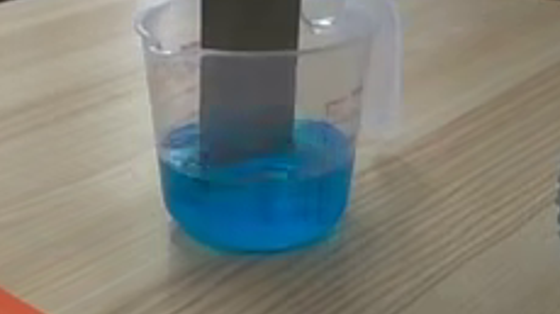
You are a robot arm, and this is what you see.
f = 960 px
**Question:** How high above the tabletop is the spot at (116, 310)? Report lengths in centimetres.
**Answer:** 0.0 cm

